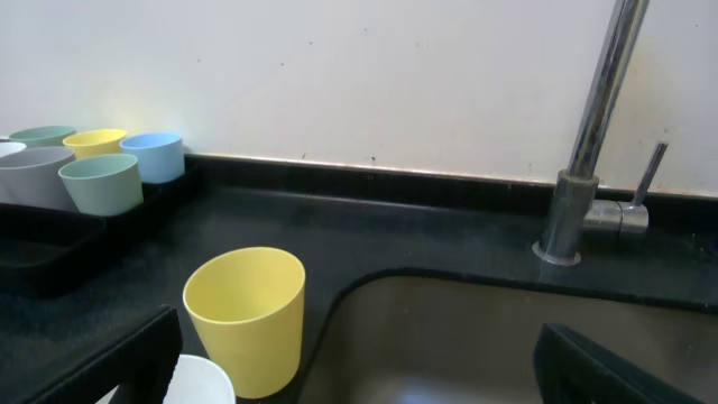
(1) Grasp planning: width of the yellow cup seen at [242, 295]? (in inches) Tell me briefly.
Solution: Approximately 2.7 inches.
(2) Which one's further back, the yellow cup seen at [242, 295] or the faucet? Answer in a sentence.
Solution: The faucet is deeper.
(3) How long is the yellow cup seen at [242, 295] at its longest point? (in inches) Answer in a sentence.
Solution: That's around 4.0 inches.
